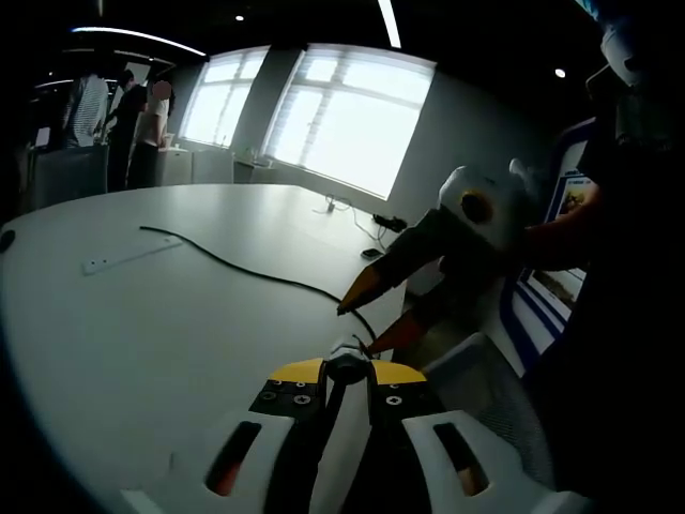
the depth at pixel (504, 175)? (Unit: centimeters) 13 centimeters.
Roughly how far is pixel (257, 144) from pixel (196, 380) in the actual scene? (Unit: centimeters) 315 centimeters.
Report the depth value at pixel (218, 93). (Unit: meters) 2.68 meters.
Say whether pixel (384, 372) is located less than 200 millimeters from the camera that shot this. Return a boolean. True
